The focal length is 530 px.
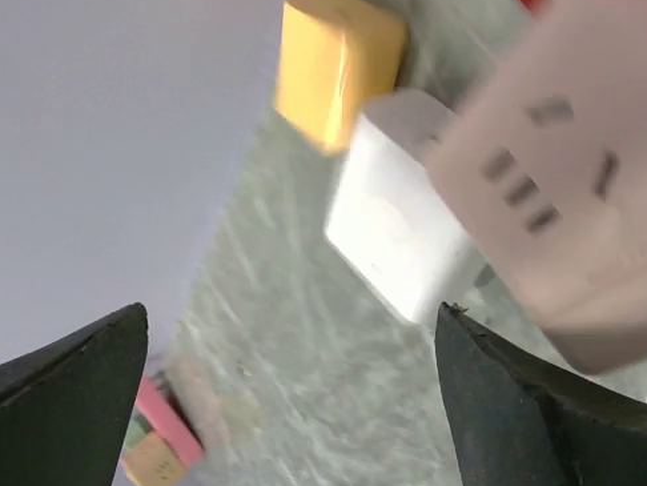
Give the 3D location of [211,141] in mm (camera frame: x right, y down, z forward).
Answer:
(-58, -52, 269)

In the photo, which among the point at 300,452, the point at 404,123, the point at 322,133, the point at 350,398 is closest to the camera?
the point at 404,123

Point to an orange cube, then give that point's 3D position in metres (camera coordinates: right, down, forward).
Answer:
[337,64], at (0.004, -0.056, 0.166)

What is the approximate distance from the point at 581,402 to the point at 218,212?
29.6 centimetres

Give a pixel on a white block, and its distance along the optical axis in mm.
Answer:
[404,237], 164 mm

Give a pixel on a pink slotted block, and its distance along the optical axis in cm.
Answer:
(563, 232), 9.8 cm

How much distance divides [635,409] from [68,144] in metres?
0.204

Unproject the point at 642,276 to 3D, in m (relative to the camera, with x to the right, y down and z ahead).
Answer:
(0.054, 0.006, 0.090)

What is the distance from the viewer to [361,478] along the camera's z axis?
0.332 metres

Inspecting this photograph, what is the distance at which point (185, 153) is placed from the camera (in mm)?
264

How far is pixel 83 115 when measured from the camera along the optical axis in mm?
195

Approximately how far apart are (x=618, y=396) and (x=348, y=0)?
14.6 centimetres

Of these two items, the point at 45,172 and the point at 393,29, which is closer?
the point at 393,29

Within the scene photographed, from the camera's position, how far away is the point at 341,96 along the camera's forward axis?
6.77 inches

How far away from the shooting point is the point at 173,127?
23.8 centimetres

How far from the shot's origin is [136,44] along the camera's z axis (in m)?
0.181

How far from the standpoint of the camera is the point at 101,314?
0.409 metres

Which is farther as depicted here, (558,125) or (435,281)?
(435,281)

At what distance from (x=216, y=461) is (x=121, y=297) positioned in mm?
348

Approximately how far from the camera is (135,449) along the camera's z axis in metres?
0.663
